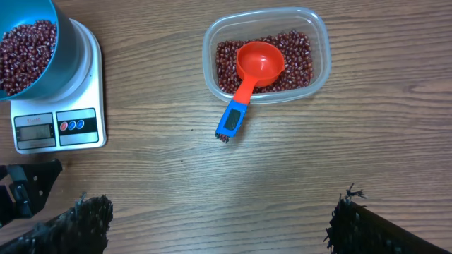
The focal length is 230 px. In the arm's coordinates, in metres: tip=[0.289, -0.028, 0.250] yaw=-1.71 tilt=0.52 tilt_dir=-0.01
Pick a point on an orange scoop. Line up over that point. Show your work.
Orange scoop: at (258, 65)
Going straight down, the gripper lands at: (237, 162)
Gap right in the picture ≈ 0.031 m
Gap up in the picture ≈ 0.143 m
Picture right, in the arm's axes = (cos(yaw), sin(yaw)) = (cos(-1.71), sin(-1.71)) = (-0.139, -0.990)
Picture up, in the arm's axes = (-sin(yaw), cos(yaw)) = (0.990, -0.139)
Move = gap right × picture right + gap up × picture up = 0.031 × (-0.139, -0.990) + 0.143 × (0.990, -0.139) = (0.137, -0.051) m
Goal = tip + move = (0.289, -0.028) + (0.137, -0.051) = (0.426, -0.079) m
Length of the move = √(0.137² + (-0.051)²) = 0.146 m
Lined up before the move (within 0.02 m)? 0.146 ≥ 0.02, so no
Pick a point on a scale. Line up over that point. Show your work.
Scale: at (60, 127)
Going straight down, the gripper lands at: (237, 162)
Gap right in the picture ≈ -0.284 m
Gap up in the picture ≈ 0.055 m
Picture right, in the arm's axes = (cos(yaw), sin(yaw)) = (cos(-1.71), sin(-1.71)) = (-0.139, -0.990)
Picture up, in the arm's axes = (-sin(yaw), cos(yaw)) = (0.990, -0.139)
Move = gap right × picture right + gap up × picture up = -0.284 × (-0.139, -0.990) + 0.055 × (0.990, -0.139) = (0.094, 0.274) m
Goal = tip + move = (0.289, -0.028) + (0.094, 0.274) = (0.383, 0.246) m
Length of the move = √(0.094² + 0.274²) = 0.290 m
Lined up before the move (within 0.02 m)? 0.290 ≥ 0.02, so no
